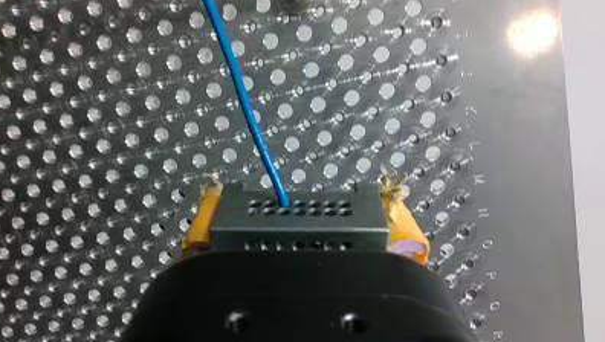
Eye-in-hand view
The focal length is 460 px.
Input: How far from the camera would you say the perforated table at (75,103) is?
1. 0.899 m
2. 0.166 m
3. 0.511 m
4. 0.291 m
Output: 4
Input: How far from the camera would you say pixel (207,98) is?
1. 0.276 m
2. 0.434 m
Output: 1
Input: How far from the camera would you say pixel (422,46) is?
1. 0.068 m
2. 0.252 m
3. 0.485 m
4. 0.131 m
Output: 2
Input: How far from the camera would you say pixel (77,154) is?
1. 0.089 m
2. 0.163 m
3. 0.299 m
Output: 3
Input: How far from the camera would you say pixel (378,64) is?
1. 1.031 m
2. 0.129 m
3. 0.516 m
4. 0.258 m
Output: 4
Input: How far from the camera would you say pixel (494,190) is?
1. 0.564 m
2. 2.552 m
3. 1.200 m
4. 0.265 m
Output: 4
